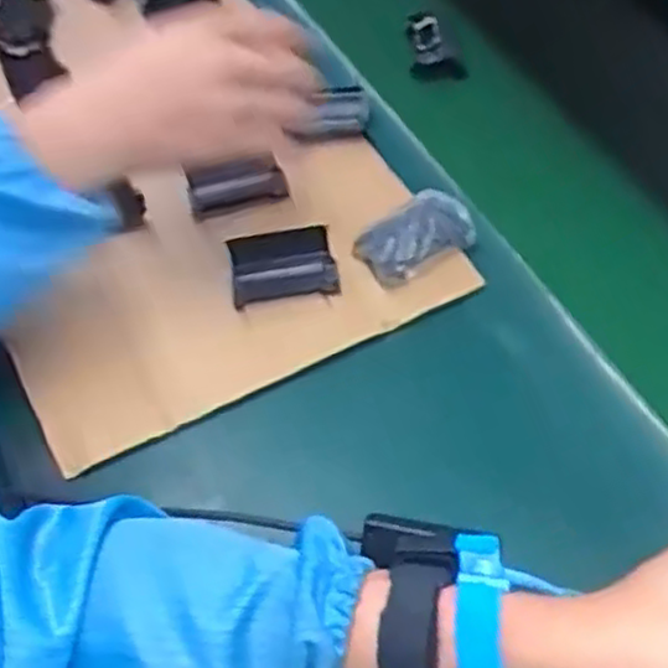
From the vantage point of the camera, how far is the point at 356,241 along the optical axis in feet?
1.937

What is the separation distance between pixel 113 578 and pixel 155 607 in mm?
30

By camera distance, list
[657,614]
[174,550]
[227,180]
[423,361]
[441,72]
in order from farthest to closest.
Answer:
[441,72]
[227,180]
[423,361]
[174,550]
[657,614]

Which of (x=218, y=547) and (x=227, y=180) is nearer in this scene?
(x=218, y=547)

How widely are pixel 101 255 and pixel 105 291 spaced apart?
0.032 metres

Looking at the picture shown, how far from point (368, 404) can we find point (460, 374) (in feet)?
0.206

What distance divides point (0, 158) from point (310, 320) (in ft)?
0.681

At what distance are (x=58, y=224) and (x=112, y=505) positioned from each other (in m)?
0.166

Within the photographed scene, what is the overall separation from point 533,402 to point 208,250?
0.251m

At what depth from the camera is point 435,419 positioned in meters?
0.547

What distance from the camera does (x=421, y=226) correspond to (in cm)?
58.7

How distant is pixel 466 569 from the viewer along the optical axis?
0.394m

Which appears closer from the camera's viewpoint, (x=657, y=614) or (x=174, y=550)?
(x=657, y=614)

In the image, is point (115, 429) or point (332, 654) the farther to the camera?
point (115, 429)

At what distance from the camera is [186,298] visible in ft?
1.967

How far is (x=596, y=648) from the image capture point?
35.3 cm

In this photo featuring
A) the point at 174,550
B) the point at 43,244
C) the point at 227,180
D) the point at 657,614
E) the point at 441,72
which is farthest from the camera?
the point at 441,72

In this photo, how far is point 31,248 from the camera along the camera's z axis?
498 mm

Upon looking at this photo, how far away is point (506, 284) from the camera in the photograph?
0.589m

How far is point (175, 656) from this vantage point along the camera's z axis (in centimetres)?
37.0

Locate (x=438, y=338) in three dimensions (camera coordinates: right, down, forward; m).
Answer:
(0.069, 0.003, 0.572)

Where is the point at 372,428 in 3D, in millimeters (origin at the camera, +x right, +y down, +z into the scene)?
(24, 60, 549)

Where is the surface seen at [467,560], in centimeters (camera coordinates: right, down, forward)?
(6.2, 10.6, 40.0)
